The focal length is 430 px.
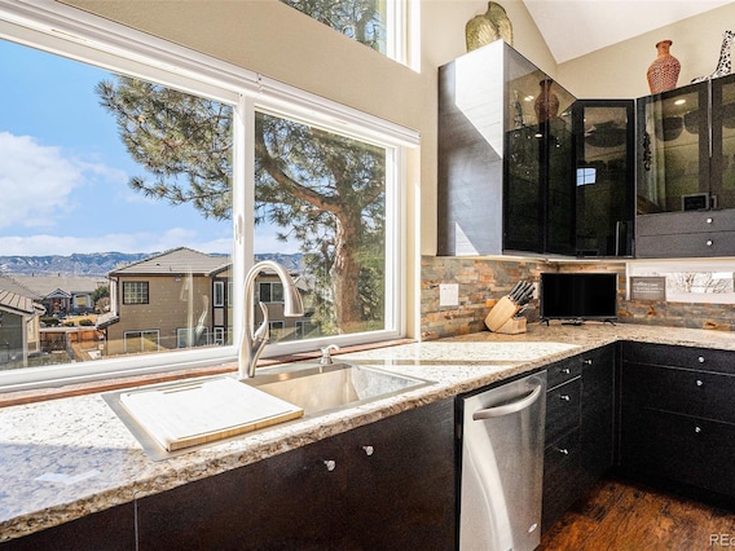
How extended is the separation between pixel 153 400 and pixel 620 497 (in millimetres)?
2468

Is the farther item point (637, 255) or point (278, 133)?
point (637, 255)

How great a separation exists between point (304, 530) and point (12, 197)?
123 centimetres

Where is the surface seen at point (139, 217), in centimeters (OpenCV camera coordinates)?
(-78, -20, 148)

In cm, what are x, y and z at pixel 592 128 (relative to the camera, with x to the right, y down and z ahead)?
(146, -96, 274)

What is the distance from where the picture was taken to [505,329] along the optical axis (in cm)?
251

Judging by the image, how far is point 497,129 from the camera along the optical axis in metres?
2.13

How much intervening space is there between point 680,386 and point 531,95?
176cm

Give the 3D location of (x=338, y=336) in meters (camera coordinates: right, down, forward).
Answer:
(-0.14, 0.29, 2.03)

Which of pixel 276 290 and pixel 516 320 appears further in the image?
pixel 516 320

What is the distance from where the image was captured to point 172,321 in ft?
5.14

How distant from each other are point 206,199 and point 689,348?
97.7 inches

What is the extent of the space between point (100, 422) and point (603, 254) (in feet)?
9.29

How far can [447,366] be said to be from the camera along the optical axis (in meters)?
1.66

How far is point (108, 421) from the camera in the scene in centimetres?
104

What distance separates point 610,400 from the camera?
7.97ft

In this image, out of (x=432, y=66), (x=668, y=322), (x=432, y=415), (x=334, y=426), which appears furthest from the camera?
(x=668, y=322)

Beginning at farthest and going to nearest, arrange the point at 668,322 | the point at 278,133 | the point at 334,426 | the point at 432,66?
the point at 668,322
the point at 432,66
the point at 278,133
the point at 334,426

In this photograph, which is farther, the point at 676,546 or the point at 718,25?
the point at 718,25

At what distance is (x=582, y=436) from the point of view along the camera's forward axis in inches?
85.5

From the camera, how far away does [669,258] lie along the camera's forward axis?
2612 millimetres

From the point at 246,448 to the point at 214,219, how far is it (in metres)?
1.00

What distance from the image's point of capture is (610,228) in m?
2.77
